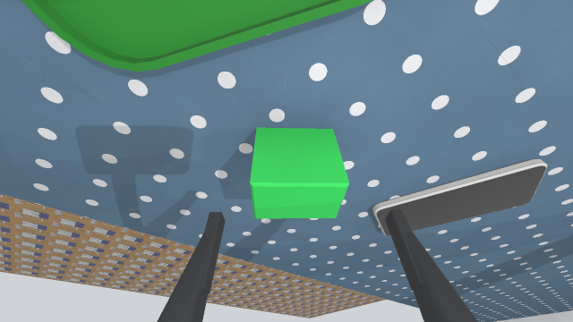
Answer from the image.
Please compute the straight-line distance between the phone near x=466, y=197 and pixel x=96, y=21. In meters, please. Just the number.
0.311
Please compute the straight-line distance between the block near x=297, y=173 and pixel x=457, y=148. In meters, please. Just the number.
0.145
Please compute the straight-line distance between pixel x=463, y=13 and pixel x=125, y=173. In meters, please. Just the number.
0.260
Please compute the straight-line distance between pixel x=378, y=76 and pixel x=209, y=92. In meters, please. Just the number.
0.106
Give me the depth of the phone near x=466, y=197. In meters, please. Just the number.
0.213
